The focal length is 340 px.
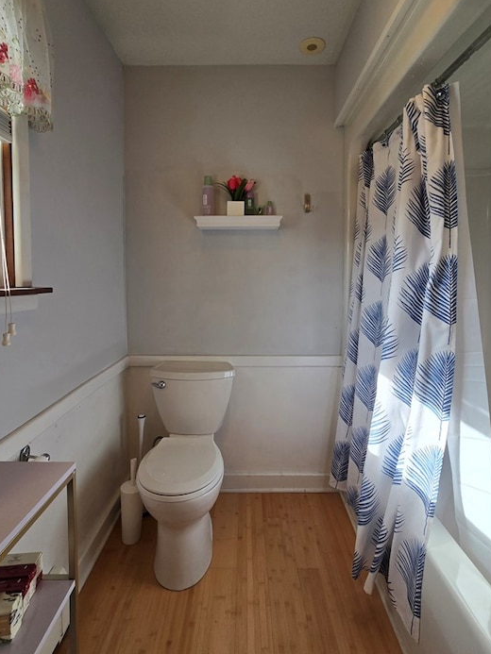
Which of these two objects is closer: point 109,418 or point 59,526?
point 59,526

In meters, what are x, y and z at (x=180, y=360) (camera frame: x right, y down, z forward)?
(-0.37, 0.18, 1.97)

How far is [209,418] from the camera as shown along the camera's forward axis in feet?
5.97

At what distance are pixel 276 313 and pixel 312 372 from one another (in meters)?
0.41

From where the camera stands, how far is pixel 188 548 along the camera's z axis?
58.1 inches

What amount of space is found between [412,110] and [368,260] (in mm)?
605

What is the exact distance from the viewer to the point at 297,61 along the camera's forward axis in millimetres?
1741

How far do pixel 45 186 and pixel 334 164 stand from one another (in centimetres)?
146

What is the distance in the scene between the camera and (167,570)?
147 cm

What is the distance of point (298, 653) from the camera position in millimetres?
1247

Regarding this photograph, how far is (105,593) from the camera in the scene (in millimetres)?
1456

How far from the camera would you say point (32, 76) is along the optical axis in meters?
0.90

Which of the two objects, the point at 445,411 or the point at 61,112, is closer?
the point at 445,411

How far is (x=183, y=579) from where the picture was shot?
147cm

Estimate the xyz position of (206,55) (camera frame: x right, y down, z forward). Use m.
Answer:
(-0.21, -1.46, 1.69)

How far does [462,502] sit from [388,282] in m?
0.77

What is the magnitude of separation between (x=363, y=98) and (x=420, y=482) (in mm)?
1602

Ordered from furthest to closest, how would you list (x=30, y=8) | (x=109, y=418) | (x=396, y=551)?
(x=109, y=418)
(x=396, y=551)
(x=30, y=8)

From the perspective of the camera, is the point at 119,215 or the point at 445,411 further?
the point at 119,215

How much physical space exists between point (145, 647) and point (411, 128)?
6.56ft

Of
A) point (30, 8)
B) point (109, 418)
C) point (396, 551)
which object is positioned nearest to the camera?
point (30, 8)

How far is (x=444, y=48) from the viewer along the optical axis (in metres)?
0.98

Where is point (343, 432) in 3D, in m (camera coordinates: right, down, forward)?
(0.51, 0.54, 1.80)
